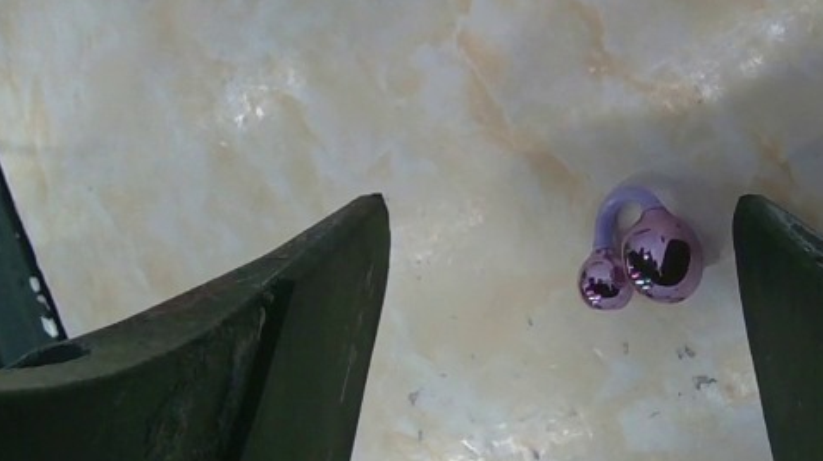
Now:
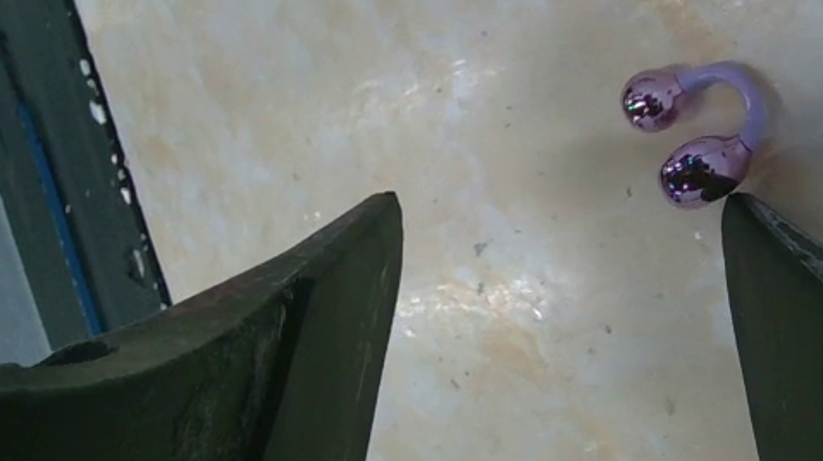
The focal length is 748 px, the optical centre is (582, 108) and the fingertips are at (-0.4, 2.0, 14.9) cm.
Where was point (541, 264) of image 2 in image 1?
[468, 402]
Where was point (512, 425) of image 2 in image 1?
out of view
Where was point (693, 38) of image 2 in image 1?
[555, 177]
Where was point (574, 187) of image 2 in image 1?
[483, 326]
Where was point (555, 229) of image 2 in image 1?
[475, 368]
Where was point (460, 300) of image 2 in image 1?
[404, 450]
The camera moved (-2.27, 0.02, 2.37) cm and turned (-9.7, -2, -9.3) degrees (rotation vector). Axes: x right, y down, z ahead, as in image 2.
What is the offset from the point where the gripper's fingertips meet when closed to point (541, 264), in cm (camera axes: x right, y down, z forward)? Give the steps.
Match in image 1: (468, 402)
Lens distortion: small
With the camera's turn undone = (468, 402) rotated by (9.7, 2, 9.3) degrees = (466, 244)
Parallax in x = 466 - 541 = -75 px
Pixels from centre = 466 - 582 = -116 px
Depth = (focal length * move right - pixels from centre * move ahead) / parallax = (748 * (-2.27) - (-116) * 2.37) / (-75) = (-1697.96 - (-274.92)) / (-75) = -1423.04 / (-75) = 19.0 cm
Right of the camera = (x - centre x) * depth / focal length = (541 - 582) * 19.0 / 748 = -1.0 cm
Down from the camera = (y - centre y) * depth / focal length = (264 - 108) * 19.0 / 748 = 4.0 cm
From the fingertips = (right, down, depth) - fingertips = (-1.0, 4.0, 19.0) - (-0.4, 2.0, 14.9) = (-0.6, 2.0, 4.1) cm
If I closed now, would that point be between the fingertips? no
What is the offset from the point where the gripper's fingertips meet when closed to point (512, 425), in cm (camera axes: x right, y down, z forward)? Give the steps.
Match in image 1: out of view, so can't triangulate
Estimated depth ~ 20.3 cm
Right of the camera = (x - centre x) * depth / focal length = (512 - 582) * 20.3 / 748 = -1.9 cm
Down from the camera = (y - centre y) * depth / focal length = (425 - 108) * 20.3 / 748 = 8.6 cm
From the fingertips = (right, down, depth) - fingertips = (-1.9, 8.6, 20.3) - (-0.4, 2.0, 14.9) = (-1.5, 6.6, 5.4) cm
If I closed now, would that point be between the fingertips? no
